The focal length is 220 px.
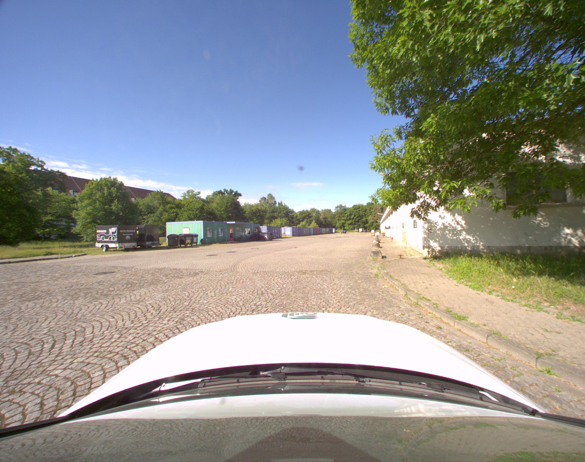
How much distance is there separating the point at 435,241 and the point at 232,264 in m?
9.18

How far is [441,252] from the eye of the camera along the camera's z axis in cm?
937

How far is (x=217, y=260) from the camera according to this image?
12.1 m

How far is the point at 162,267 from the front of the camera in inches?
405

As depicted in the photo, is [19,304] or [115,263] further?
[115,263]

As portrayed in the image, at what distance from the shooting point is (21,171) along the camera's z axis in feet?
91.5

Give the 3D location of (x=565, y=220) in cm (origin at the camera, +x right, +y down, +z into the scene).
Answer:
(988, -35, 804)

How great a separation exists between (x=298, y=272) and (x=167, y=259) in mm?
9405

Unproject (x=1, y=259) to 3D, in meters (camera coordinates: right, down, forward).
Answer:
(-19.71, 1.93, 14.59)

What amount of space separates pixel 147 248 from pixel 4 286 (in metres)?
16.7

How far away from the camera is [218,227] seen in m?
30.6

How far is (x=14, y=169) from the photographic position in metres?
27.8

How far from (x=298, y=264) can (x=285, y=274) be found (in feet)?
7.43

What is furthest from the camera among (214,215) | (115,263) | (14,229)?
(214,215)

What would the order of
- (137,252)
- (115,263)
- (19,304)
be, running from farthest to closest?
(137,252) > (115,263) > (19,304)

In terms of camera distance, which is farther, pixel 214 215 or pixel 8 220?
pixel 214 215

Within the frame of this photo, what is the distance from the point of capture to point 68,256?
647 inches

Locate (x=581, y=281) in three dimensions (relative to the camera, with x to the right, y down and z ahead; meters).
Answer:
(5.61, 1.01, 4.31)

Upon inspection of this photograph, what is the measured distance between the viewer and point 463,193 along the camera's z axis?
9.09 meters

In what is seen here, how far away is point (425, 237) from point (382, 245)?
9205mm

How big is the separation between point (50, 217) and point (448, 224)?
63123 mm

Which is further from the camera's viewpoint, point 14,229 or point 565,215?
point 14,229

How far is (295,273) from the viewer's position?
312 inches
